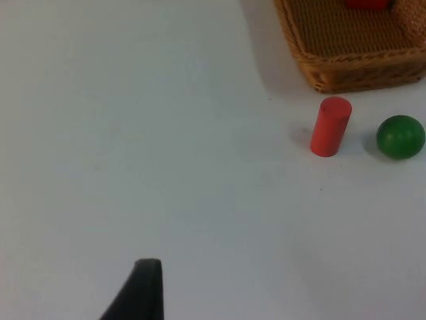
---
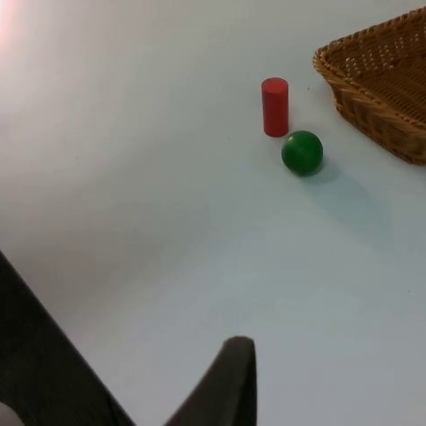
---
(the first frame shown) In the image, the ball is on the right.
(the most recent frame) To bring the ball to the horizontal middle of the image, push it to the left.
